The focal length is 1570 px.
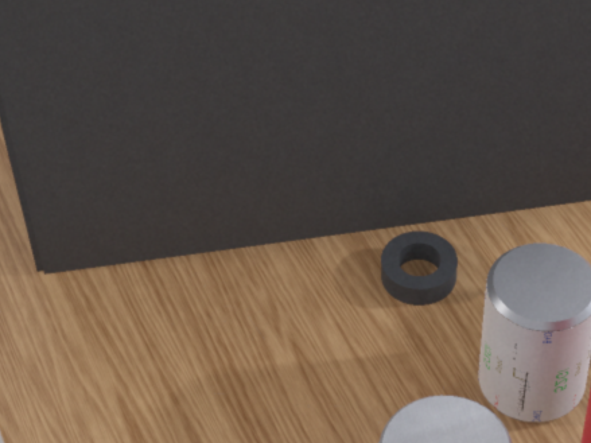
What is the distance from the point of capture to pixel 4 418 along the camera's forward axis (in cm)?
109.7

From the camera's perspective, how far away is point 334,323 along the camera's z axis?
114.2 centimetres

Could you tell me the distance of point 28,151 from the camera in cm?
108.6

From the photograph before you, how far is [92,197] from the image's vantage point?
112.9cm

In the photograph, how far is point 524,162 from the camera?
1.17m

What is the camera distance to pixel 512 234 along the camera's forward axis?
1.19 meters

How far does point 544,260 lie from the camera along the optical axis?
40.61 inches

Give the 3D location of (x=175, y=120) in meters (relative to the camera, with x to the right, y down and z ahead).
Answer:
(-0.083, -0.070, 1.085)

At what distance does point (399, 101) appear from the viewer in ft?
3.62

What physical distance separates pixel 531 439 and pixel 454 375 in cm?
7.4

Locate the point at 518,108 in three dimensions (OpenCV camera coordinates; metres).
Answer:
(0.160, -0.081, 1.126)

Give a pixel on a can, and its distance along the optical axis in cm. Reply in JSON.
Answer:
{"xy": [537, 331], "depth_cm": 100.0}
